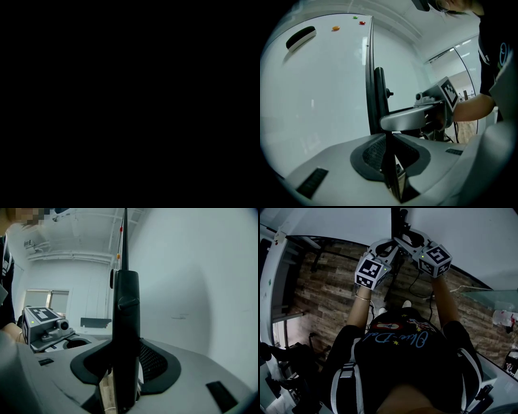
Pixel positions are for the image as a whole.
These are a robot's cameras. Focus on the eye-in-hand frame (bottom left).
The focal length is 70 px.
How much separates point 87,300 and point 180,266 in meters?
2.02

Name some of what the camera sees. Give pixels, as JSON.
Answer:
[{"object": "black bar", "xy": [126, 325]}, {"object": "knob", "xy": [127, 302]}]

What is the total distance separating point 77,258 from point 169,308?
2544mm

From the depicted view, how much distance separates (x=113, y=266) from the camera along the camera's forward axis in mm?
1948

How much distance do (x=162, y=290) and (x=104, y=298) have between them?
1637 millimetres

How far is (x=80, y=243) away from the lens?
4.656 feet

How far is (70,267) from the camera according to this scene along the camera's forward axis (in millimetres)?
1541

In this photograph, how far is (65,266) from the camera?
4.855 ft

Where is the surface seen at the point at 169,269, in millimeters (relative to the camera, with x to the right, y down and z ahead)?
(350, -346, 497)

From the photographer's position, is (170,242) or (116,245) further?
(116,245)

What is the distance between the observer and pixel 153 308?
714mm

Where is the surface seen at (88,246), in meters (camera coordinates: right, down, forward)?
(-1.337, -2.128, 1.587)

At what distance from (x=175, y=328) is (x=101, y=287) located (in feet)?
6.48

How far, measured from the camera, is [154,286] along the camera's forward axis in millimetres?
693

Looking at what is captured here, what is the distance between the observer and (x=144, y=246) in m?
0.84

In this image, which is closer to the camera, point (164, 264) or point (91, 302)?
point (164, 264)

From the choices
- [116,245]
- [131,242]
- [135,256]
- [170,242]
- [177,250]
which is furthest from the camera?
[116,245]

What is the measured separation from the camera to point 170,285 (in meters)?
0.51
